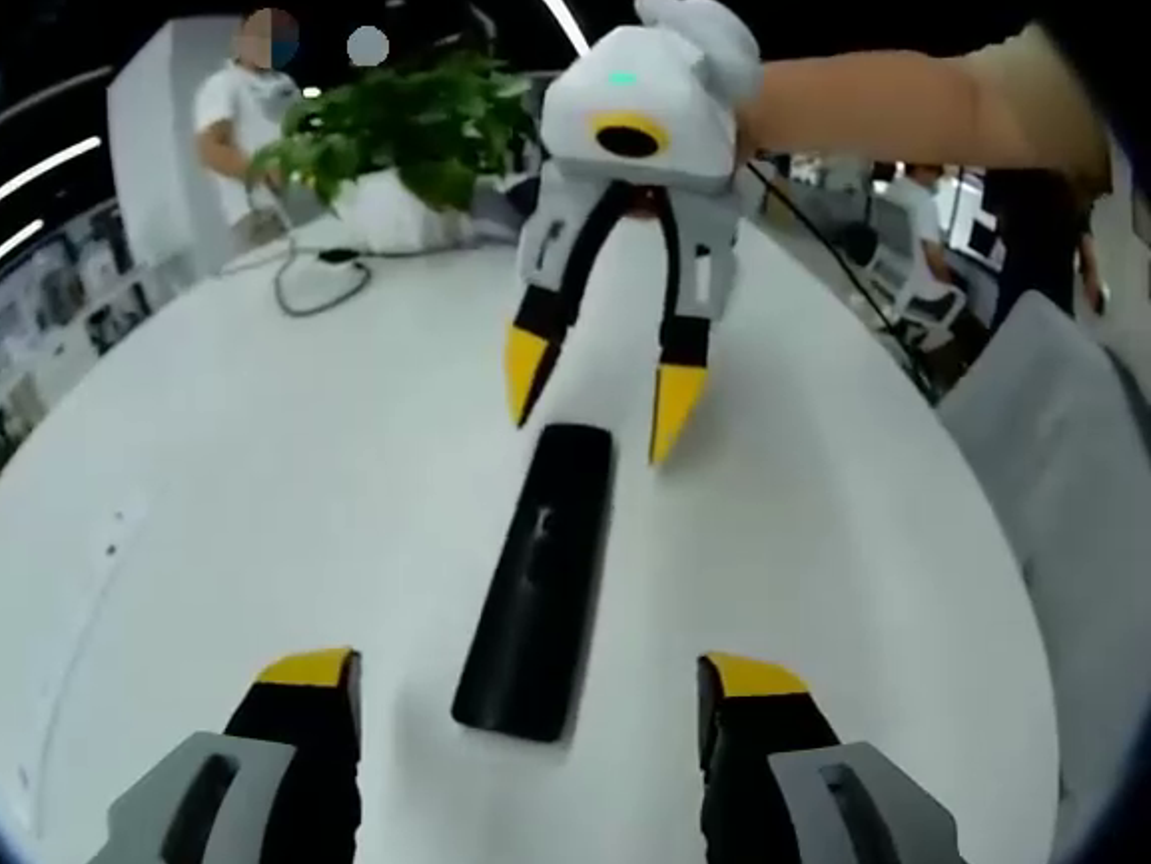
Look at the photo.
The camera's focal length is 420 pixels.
Query: Suppose the long black remote and the plant were aligned directly in front of the lens, one behind the other. Which would be hidden, the plant or the long black remote?
Result: The plant
Query: Were the two exactly the same model, which would appear bigger in this gripper's view, the long black remote or the plant?
Result: The long black remote
